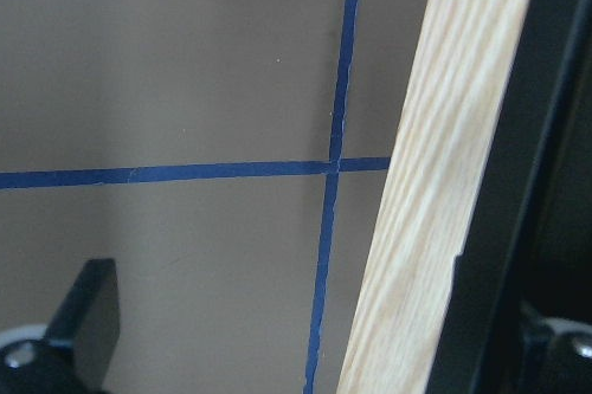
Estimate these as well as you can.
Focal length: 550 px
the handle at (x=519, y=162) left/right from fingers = 1.7 inches right
